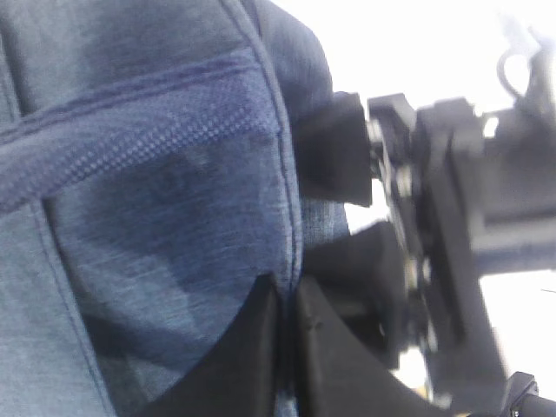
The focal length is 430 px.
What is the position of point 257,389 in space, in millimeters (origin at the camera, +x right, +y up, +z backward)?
(-3, -31, -68)

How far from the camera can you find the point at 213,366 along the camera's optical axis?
7.5 centimetres

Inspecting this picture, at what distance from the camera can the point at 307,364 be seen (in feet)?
0.25

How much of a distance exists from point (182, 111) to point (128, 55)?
0.060 ft

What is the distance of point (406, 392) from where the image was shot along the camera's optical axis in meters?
0.07

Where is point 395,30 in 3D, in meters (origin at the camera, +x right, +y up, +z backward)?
(0.132, 0.184, -0.484)

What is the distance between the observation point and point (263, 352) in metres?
0.08

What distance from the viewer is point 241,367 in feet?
0.24

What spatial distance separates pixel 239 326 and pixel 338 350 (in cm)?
2.1

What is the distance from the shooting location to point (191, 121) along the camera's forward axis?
97mm

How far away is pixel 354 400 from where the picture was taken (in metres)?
0.06

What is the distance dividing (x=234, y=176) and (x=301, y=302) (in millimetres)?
34

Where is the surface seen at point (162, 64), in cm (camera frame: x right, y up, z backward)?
(-2.6, 2.9, -9.7)

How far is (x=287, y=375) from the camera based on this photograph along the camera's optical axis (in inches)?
4.14

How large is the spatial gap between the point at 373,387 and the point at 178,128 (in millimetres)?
66

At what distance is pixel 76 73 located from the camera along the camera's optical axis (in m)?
0.10
